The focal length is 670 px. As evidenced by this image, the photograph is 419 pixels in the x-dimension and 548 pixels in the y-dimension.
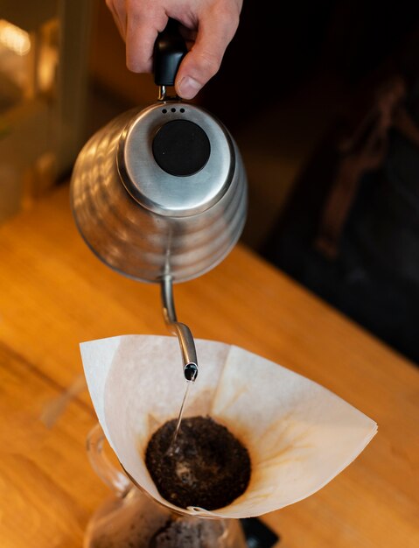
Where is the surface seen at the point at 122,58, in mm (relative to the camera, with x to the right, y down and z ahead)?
(-248, -611, 1889)

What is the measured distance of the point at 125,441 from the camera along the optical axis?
55cm

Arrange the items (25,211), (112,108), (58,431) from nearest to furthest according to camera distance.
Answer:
(58,431) < (25,211) < (112,108)

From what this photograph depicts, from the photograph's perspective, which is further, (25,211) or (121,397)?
(25,211)

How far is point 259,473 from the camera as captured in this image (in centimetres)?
59

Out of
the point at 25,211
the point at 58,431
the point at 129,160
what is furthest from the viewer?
the point at 25,211

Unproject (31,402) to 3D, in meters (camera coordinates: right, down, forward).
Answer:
(-0.21, 0.16, 0.81)

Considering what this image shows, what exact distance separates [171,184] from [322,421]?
247mm

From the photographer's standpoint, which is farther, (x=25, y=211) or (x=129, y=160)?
(x=25, y=211)

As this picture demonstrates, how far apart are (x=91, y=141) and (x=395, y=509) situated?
551 millimetres

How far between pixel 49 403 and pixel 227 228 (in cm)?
34

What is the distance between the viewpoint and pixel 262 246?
5.02 feet

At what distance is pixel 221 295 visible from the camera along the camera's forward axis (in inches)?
37.6

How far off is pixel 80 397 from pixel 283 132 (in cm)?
151

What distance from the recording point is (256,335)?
923 mm

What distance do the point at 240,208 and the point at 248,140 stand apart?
1482mm

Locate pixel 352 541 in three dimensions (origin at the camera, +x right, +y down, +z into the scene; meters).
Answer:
(0.16, 0.31, 0.76)

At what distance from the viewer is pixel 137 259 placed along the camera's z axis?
632mm

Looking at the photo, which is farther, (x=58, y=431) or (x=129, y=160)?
(x=58, y=431)

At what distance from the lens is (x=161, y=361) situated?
0.60 metres

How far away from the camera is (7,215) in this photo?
4.11 ft

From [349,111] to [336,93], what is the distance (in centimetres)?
103

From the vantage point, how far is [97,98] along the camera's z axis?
202 cm
